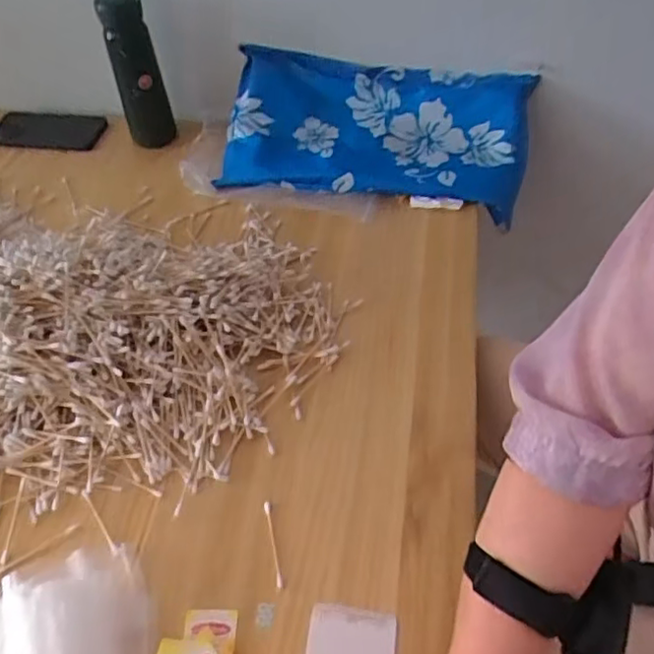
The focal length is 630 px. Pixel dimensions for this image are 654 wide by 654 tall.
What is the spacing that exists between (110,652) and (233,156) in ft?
1.602

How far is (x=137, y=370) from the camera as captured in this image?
551mm

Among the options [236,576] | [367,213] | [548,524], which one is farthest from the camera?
[367,213]

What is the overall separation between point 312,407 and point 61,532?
0.740 ft

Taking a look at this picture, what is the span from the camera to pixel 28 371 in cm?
52.8

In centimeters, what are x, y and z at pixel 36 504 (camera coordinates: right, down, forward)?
(-23.3, 14.3, 50.2)

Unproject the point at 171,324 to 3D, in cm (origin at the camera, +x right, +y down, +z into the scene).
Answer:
(-13.9, -0.2, 56.0)

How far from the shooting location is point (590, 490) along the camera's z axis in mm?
341

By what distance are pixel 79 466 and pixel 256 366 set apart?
171 millimetres

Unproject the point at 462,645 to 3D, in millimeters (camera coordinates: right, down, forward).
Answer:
(80, 188, 370)

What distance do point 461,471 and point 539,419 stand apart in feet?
0.619

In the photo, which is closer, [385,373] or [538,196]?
[385,373]

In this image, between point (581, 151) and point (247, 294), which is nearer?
point (247, 294)

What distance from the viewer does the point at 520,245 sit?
687 millimetres

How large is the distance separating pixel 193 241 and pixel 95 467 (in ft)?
0.821

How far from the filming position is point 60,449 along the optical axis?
51.8 cm

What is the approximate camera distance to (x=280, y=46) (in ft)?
2.131

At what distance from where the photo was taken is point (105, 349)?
547 millimetres

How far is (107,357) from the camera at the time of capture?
537 mm

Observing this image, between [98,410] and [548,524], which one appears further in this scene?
[98,410]

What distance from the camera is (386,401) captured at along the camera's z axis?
56.4 cm

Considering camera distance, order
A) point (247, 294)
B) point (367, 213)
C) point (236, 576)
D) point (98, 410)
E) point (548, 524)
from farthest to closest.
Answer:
point (367, 213) → point (247, 294) → point (98, 410) → point (236, 576) → point (548, 524)

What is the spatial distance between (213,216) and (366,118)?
192 mm
